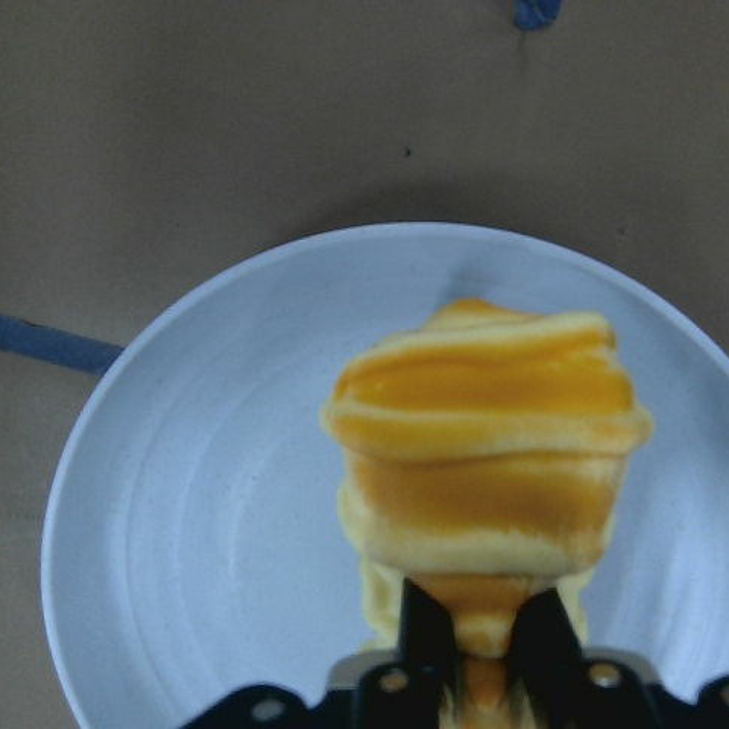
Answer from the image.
the plate at x=201, y=565 lateral position vs fingertips - 0.08 meters left
remaining stroke from the gripper tips to the plate at x=201, y=565 - 0.04 meters
